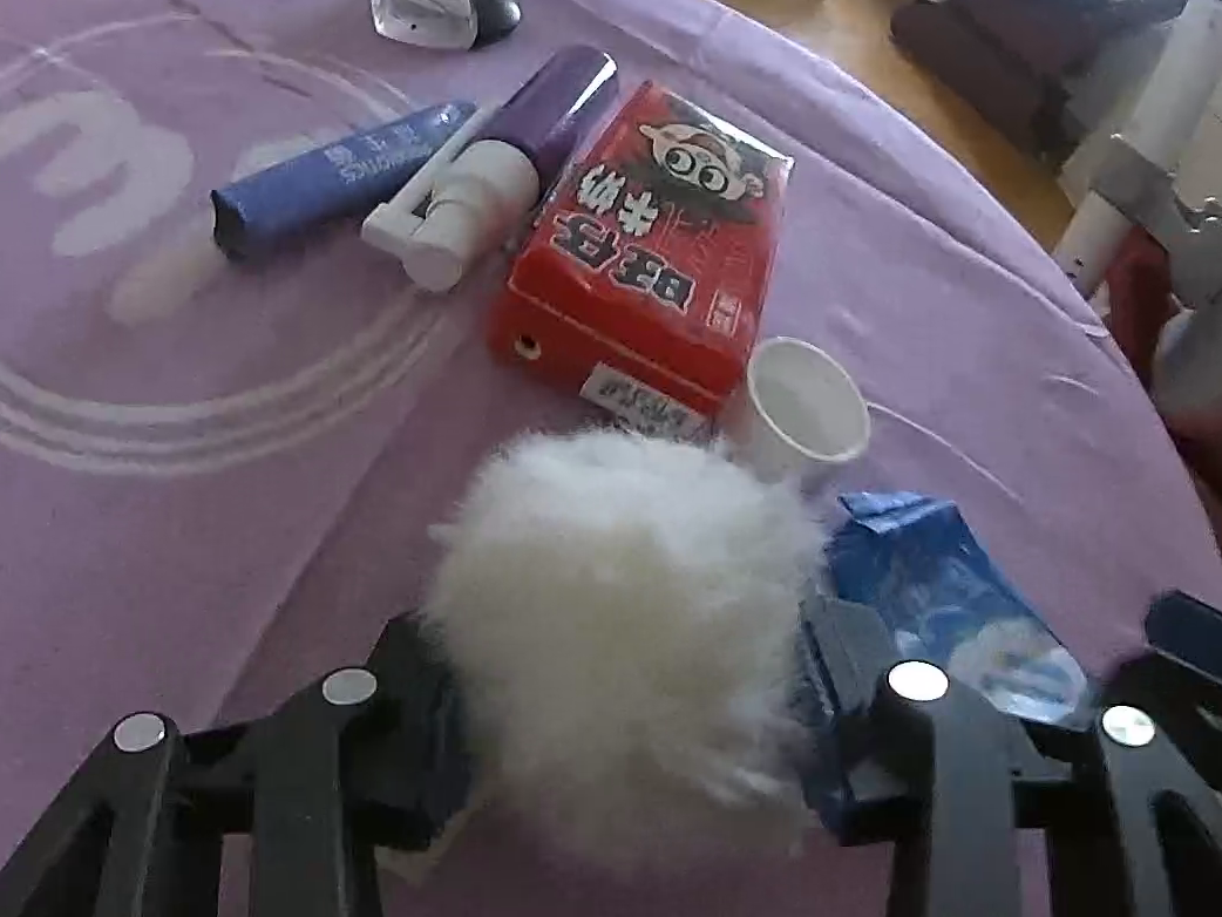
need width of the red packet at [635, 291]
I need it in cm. About 4.9 cm
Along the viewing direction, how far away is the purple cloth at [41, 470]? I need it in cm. About 9.2 cm
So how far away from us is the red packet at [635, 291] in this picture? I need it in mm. About 137 mm
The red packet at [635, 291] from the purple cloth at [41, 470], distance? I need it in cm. About 11.6 cm
